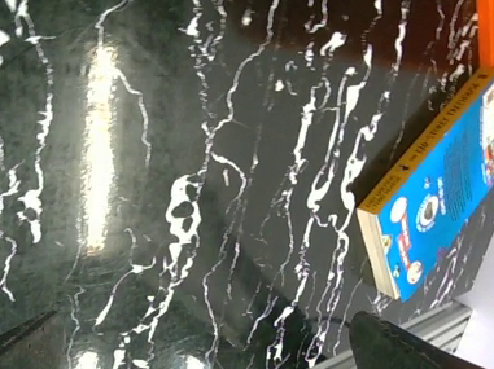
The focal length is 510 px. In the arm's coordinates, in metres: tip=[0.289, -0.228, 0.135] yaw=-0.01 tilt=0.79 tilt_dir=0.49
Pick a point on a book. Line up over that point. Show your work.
Book: at (415, 211)
Where the gripper would land: (29, 189)
Error right in the image ~ 0.334 m
Error up in the image ~ -0.101 m
Image right, in the arm's axes = (cos(yaw), sin(yaw)) = (cos(-0.01), sin(-0.01)) = (1.000, -0.010)
Image up, in the arm's axes = (-sin(yaw), cos(yaw)) = (0.010, 1.000)
Move = error right * image right + error up * image up = 0.334 * (1.000, -0.010) + (-0.101) * (0.010, 1.000) = (0.333, -0.104) m
Target = tip + move = (0.289, -0.228) + (0.333, -0.104) = (0.622, -0.332) m
Length of the move = sqrt(0.333**2 + (-0.104)**2) = 0.349 m
Lined up already (within 0.02 m)? 0.349 >= 0.02, so no
